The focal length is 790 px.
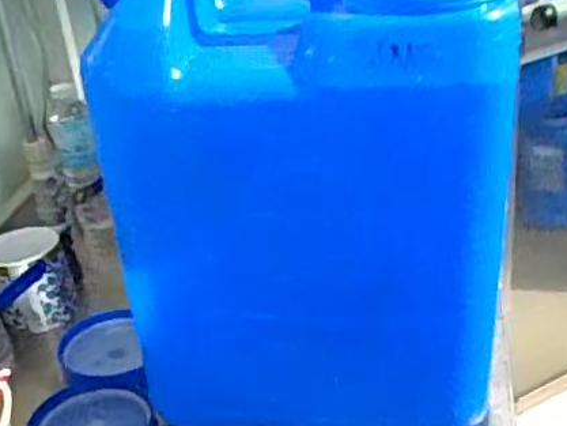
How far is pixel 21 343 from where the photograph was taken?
889mm

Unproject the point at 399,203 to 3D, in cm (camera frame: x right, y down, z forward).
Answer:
(8.7, -0.7, 59.5)

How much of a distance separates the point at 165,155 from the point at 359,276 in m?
0.181

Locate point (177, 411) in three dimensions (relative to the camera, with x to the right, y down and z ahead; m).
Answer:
(-0.097, 0.181, 0.706)

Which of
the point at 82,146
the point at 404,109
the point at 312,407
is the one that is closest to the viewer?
the point at 404,109

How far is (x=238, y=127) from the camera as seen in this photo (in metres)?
0.566

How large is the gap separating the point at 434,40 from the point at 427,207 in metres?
0.127

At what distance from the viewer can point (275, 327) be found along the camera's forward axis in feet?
2.156

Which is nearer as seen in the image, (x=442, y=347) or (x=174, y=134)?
(x=174, y=134)

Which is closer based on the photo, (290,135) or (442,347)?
(290,135)

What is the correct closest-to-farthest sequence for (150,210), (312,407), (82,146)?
(150,210), (312,407), (82,146)

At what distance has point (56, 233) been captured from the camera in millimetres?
929

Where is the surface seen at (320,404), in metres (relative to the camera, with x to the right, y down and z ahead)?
(0.033, 0.173, 0.697)

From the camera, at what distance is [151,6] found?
561 millimetres

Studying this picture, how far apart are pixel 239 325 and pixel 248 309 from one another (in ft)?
0.061

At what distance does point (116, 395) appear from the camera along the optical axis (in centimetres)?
78.7

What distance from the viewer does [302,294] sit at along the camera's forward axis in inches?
25.22

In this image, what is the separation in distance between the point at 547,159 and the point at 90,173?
2.092 metres

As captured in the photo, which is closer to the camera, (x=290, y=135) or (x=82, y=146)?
(x=290, y=135)

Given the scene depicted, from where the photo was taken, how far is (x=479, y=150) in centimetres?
58.3

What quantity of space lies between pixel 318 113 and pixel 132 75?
13.6 centimetres

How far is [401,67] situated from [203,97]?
0.459 ft

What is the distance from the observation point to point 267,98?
1.860 ft
